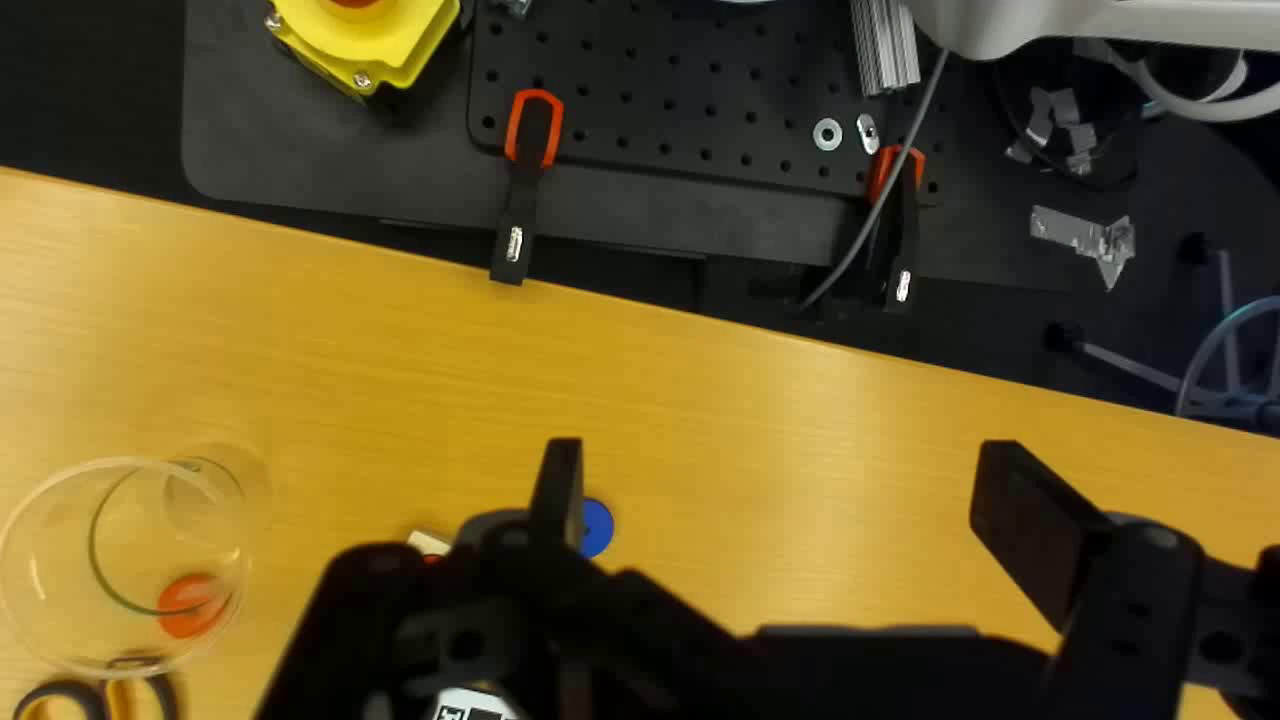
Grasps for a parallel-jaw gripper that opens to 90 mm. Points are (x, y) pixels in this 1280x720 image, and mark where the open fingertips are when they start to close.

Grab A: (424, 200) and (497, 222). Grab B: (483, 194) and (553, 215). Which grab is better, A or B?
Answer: B

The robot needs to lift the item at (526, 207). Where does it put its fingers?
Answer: [[486, 178], [552, 199]]

